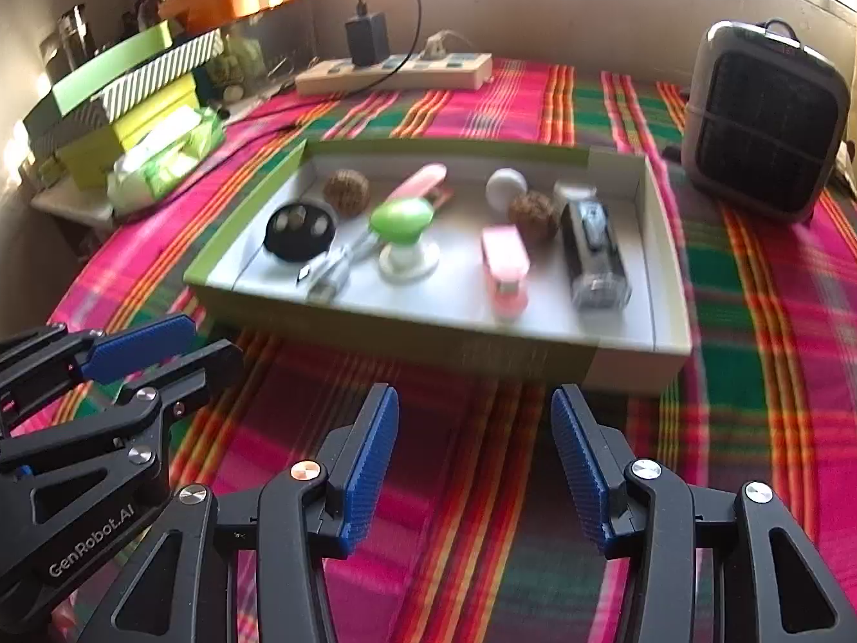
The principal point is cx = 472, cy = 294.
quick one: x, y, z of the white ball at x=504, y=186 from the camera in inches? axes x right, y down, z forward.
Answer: (0.8, -2.5, 9.0)
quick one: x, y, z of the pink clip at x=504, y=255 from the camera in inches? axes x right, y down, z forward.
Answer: (0.6, -0.7, 7.2)
